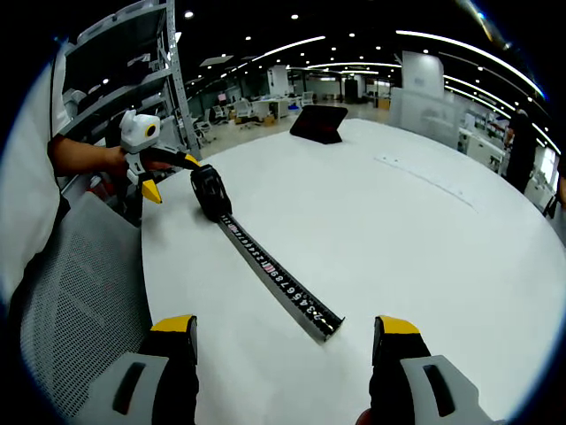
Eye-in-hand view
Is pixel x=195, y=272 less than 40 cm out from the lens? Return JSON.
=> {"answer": true}
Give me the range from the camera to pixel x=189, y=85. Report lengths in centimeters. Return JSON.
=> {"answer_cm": 404.4}
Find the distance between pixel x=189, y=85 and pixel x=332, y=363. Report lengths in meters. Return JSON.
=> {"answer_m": 6.683}
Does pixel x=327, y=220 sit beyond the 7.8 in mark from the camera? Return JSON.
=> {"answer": true}
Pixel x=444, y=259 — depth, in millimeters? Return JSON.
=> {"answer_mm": 184}
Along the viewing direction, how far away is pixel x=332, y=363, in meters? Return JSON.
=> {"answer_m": 0.129}
